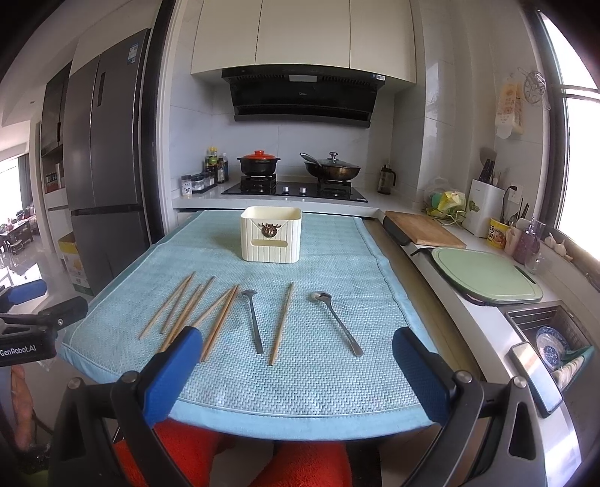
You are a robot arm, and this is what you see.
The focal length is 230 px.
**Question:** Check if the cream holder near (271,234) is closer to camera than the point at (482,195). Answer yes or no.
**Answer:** yes

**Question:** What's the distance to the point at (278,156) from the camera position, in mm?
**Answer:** 1457 millimetres

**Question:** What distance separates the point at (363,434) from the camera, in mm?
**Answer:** 239 millimetres

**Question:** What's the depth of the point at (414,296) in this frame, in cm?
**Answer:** 51.4 centimetres

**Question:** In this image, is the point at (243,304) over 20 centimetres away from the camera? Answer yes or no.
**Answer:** yes

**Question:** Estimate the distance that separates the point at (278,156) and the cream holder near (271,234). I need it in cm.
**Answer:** 107.8 centimetres

